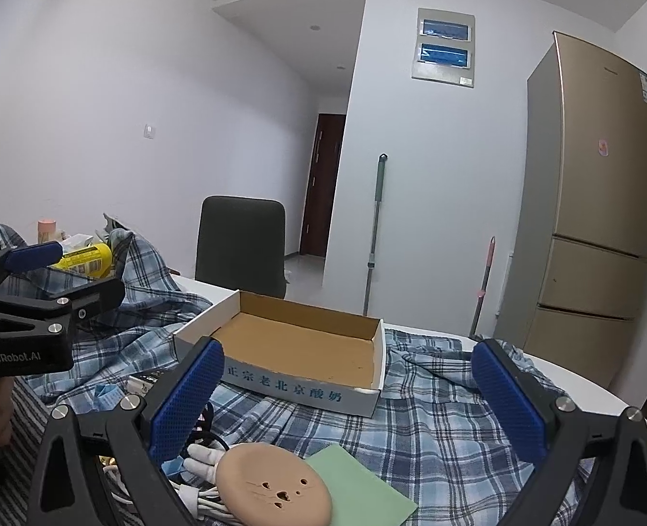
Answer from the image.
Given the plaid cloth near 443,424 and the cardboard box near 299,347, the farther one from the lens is the cardboard box.
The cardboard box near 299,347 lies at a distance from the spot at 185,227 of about 2.113 m.
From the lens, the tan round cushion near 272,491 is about 0.143 m away.
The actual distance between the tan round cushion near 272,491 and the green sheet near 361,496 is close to 0.079 m.
